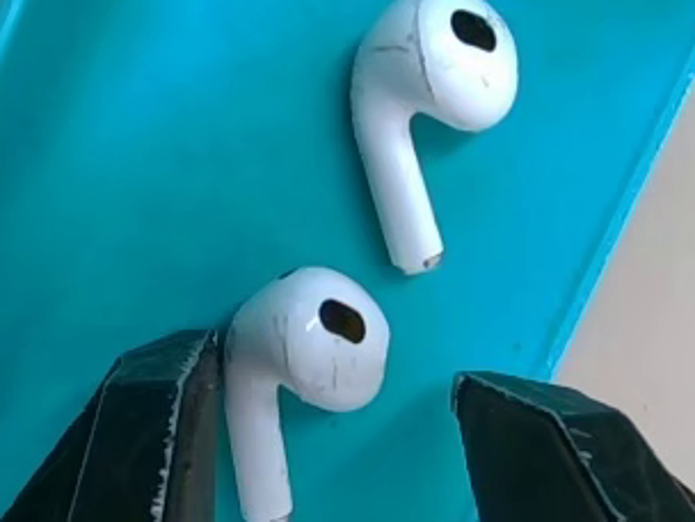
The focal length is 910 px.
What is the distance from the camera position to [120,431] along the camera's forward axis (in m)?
0.07

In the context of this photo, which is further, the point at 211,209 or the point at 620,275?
the point at 620,275

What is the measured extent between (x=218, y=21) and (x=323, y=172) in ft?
0.07

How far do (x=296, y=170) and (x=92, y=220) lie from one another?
0.03 metres

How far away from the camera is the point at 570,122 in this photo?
12.2 cm

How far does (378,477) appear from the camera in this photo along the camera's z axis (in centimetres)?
11.5

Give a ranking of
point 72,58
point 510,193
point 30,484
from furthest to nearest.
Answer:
point 510,193, point 72,58, point 30,484

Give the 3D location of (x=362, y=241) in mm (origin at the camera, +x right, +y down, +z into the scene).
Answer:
(2, -2, 112)

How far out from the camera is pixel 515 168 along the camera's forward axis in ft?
0.39

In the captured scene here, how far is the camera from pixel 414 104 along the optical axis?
0.342 ft

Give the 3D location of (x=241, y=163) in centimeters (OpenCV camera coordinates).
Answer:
(-1.2, -1.1, 10.5)

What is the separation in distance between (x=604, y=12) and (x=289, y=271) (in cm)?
5.4

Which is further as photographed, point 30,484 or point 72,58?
point 72,58

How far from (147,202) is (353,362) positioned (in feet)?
0.09

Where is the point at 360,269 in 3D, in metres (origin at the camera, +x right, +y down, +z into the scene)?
(0.001, 0.001, 0.112)

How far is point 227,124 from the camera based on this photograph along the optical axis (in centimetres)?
10.3

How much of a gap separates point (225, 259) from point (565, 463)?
4.7cm

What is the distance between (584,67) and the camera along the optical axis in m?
0.12

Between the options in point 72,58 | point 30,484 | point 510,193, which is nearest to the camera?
point 30,484

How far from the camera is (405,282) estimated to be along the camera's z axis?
0.376 feet

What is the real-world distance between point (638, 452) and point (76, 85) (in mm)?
65

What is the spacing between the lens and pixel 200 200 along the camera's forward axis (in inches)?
4.04
